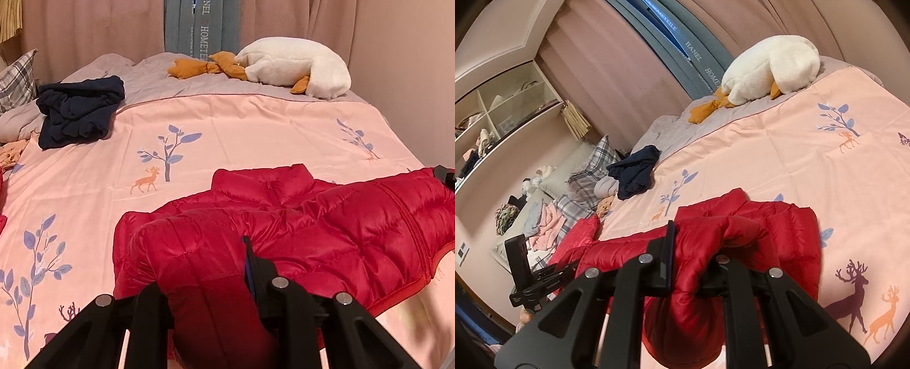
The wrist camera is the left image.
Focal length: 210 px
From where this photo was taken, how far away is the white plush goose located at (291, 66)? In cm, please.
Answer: 68.6
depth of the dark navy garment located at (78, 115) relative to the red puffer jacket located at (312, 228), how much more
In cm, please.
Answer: 32.8
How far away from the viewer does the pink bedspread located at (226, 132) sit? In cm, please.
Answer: 56.8
